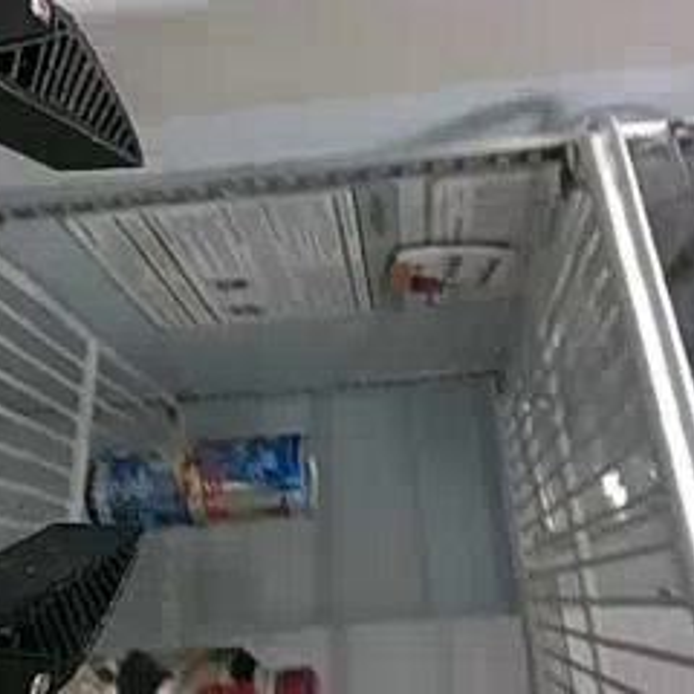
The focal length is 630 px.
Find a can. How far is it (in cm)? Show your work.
Location: (250, 484)
Edge pixels: (185, 482), (312, 474)
Apparent span = √((312 - 185)² + (482 - 474)²) = 127 px
True span ≈ 7.4 cm
Depth = focal length × true span / apparent span = 630 × 7.4 / 127 = 36.7 cm
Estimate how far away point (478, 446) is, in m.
0.533
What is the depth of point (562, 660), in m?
0.367
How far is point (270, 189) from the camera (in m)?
0.285
